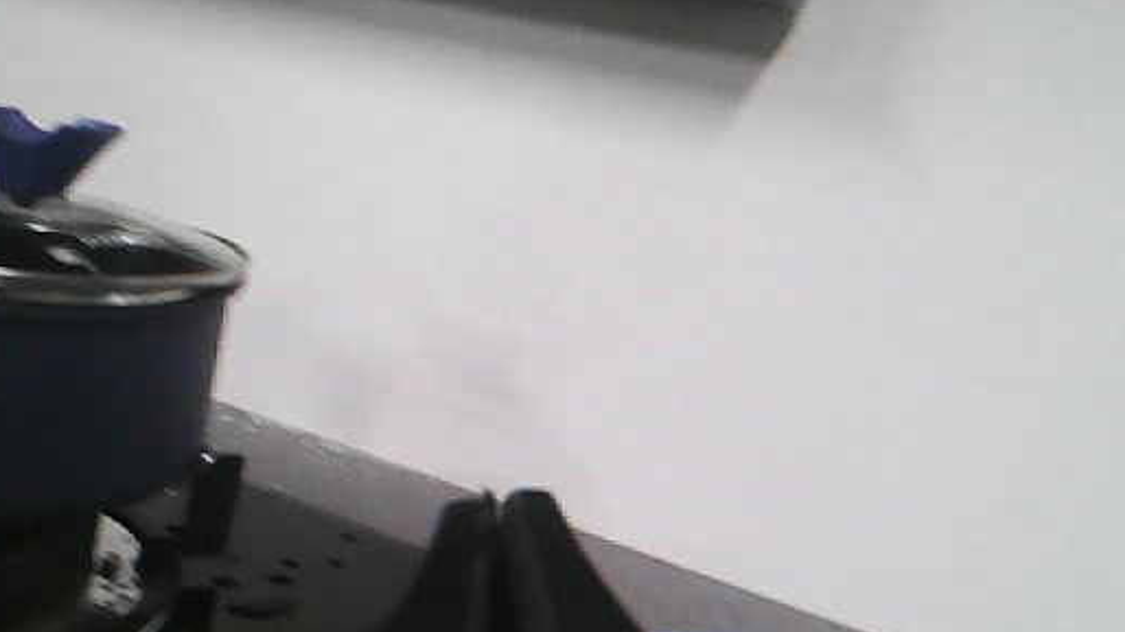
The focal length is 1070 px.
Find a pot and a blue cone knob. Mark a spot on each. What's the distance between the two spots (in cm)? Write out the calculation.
Pot: at (7, 344), depth: about 34.3 cm
Blue cone knob: at (31, 162), depth: about 39.1 cm
Gap in the image plane: about 6.4 cm
Depth gap = 39.1 - 34.3 = 4.8 cm
Total distance = sqrt(gap in the image plane^2 + depth gap^2) = sqrt(6.4^2 + 4.8^2) = 8.0 cm
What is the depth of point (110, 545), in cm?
45.7
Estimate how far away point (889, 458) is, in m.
0.549
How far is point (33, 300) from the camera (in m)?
0.341
